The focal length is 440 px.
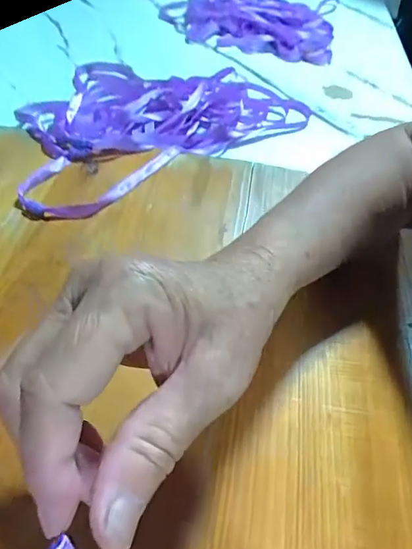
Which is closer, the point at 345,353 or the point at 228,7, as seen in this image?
the point at 345,353

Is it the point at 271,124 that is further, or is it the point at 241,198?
the point at 271,124

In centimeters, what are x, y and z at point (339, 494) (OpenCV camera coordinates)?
(7.1, 11.7, 23.4)

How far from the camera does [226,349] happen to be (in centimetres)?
15.6

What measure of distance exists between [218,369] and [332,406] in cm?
14.0

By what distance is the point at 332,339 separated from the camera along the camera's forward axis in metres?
0.290

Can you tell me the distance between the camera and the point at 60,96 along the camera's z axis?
552 millimetres

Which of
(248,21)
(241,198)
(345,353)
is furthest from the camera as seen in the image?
(248,21)

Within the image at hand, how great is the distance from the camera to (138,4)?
30.78 inches

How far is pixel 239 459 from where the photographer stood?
0.242 meters

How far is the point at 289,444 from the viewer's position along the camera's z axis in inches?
9.85

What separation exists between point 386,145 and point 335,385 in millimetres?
165

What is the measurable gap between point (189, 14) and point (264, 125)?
328 millimetres

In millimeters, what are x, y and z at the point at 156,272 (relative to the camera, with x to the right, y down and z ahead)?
(-16, -1, 146)

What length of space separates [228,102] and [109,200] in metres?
0.235

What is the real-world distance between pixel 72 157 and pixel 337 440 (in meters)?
0.306

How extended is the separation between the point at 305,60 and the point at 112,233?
1.503ft

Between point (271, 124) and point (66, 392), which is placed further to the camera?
point (271, 124)

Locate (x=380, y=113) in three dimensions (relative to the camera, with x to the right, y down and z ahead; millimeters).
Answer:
(249, -230, 629)

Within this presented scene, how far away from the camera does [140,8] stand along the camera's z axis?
2.544 feet

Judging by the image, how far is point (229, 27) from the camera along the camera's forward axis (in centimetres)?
68.4

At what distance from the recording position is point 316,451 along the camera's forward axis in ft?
0.814

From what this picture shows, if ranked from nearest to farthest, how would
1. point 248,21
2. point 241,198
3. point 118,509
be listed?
point 118,509 → point 241,198 → point 248,21
